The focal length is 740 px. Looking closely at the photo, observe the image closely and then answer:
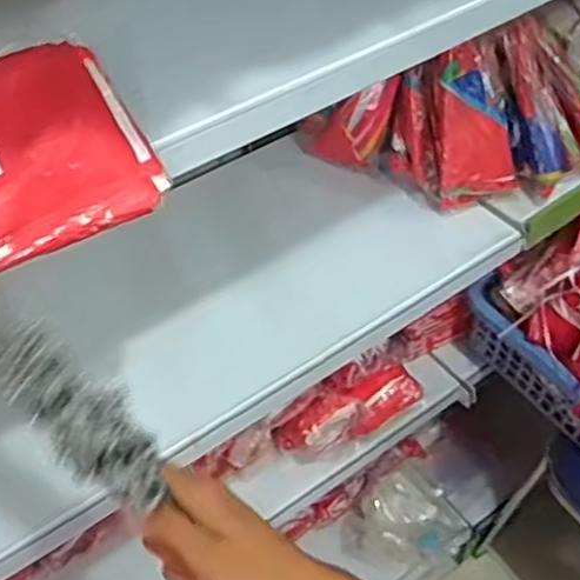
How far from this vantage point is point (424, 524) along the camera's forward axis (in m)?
1.367

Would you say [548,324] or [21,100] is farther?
[548,324]

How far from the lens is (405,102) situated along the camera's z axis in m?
0.913

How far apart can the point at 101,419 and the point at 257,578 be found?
0.404ft

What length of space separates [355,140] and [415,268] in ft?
0.601

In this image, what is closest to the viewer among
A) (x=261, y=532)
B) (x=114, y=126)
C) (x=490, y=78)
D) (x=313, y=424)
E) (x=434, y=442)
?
(x=261, y=532)

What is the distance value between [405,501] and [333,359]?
0.549 metres

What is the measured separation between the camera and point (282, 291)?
3.011 ft

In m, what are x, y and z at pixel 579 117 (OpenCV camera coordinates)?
(0.354, -0.215, 0.934)

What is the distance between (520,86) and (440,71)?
0.116 meters

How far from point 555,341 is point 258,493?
0.462m

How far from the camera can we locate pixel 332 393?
1044 millimetres

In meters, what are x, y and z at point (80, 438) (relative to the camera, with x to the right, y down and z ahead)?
(-0.120, 0.084, 0.420)

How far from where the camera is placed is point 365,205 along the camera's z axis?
971mm

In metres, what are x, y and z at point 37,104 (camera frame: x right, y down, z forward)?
(-0.172, -0.126, 0.478)

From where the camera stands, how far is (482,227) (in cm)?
94.6

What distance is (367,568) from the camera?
134.8 cm

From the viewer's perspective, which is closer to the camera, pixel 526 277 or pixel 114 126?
pixel 114 126

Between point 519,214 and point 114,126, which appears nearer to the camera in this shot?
point 114,126

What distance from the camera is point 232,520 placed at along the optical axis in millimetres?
440

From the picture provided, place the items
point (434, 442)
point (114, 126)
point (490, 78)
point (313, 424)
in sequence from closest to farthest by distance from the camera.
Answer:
1. point (114, 126)
2. point (490, 78)
3. point (313, 424)
4. point (434, 442)

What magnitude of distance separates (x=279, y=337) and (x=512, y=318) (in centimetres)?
39.6

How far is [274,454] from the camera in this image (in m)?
1.089
